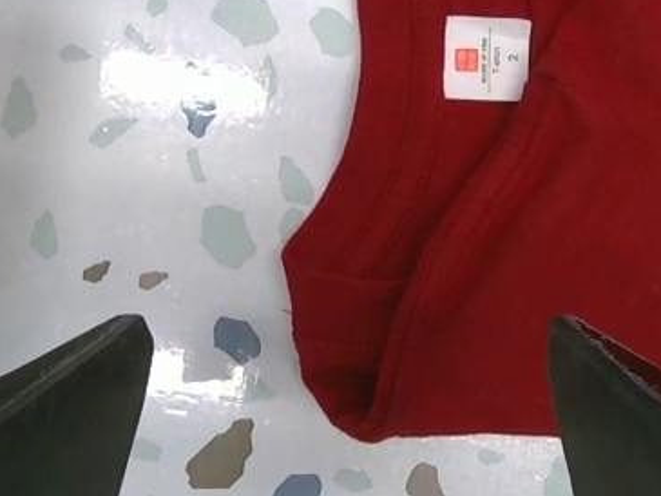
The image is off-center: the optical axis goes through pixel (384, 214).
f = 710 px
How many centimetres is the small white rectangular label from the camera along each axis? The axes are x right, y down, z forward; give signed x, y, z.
(3.1, -5.0, 21.4)
